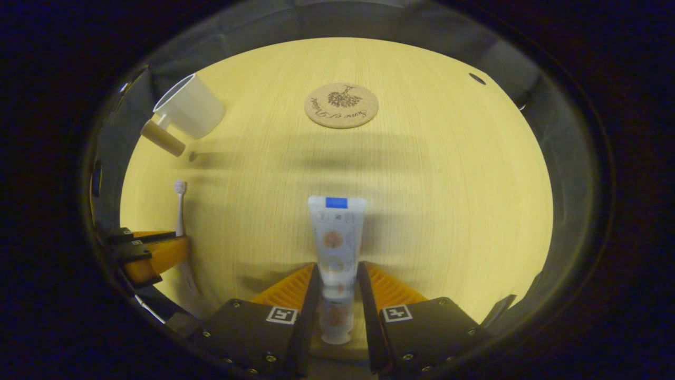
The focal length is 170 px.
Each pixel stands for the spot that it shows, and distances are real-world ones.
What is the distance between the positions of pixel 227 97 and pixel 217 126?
0.274ft

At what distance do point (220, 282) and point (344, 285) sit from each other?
0.494ft

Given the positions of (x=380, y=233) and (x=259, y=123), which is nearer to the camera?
(x=380, y=233)

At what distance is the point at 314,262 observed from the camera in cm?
14.6

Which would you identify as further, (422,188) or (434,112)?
(434,112)

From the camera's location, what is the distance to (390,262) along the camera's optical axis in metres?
0.143

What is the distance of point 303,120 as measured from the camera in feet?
0.590

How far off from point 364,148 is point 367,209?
0.231 feet

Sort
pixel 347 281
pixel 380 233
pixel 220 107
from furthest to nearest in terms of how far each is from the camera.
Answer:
pixel 220 107
pixel 380 233
pixel 347 281

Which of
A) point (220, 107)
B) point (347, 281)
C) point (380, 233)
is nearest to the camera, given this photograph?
point (347, 281)

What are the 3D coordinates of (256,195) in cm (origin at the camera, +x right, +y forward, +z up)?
(-8.4, 16.1, -0.1)

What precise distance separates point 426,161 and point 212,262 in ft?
0.914

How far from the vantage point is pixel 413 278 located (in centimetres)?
13.7

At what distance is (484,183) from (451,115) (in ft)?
0.380

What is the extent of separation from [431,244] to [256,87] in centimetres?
34.9

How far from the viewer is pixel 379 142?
0.169 meters

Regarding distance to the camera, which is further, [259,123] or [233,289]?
[259,123]

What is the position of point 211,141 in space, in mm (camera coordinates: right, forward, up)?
(-182, 181, 87)

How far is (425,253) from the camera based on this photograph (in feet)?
0.467

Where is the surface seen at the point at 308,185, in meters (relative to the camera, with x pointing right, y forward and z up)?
(-0.029, 0.161, 0.010)

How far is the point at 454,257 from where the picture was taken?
0.138m

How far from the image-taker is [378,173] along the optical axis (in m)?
0.161

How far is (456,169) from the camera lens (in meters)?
0.159
